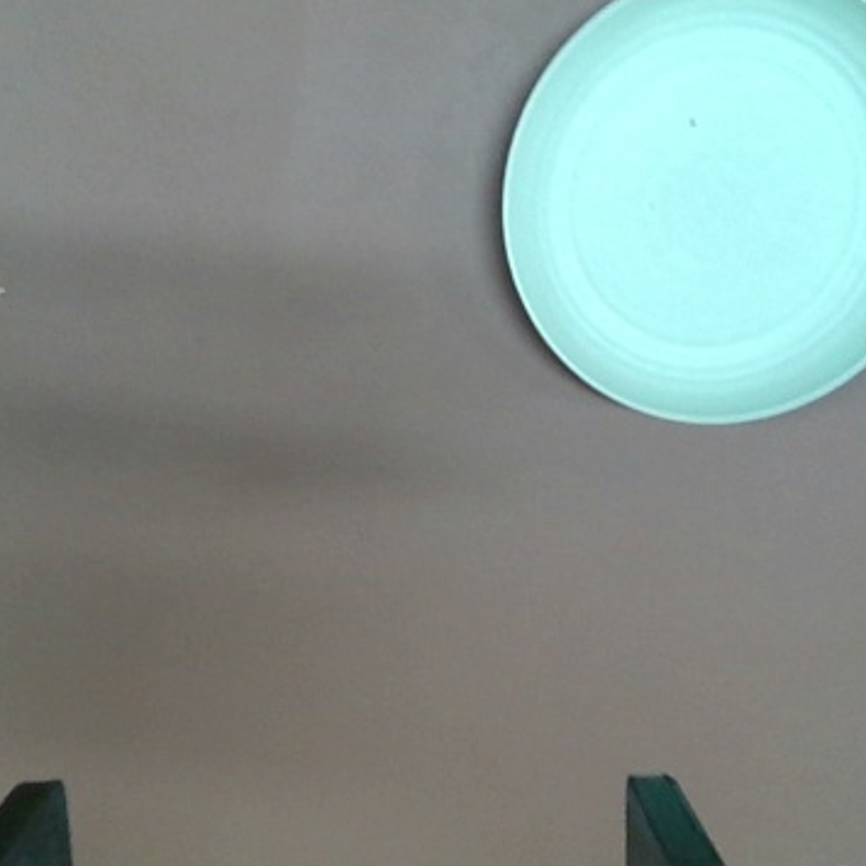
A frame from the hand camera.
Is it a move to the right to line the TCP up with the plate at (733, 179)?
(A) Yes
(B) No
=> A
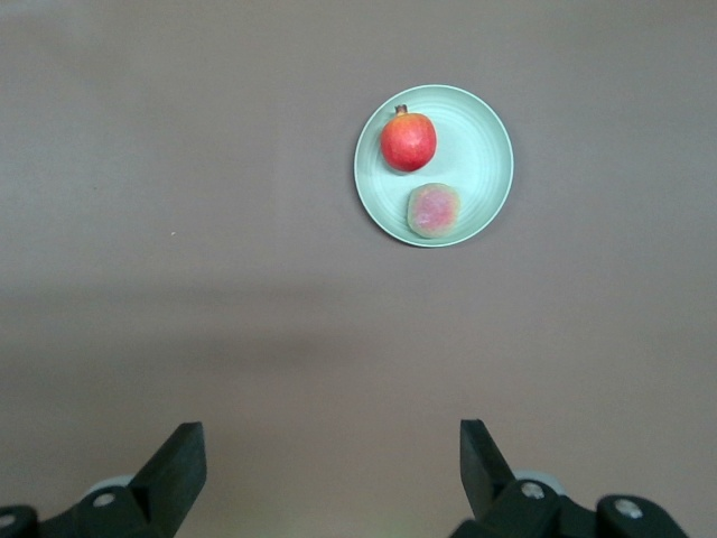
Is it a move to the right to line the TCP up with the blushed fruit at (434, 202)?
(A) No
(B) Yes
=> B
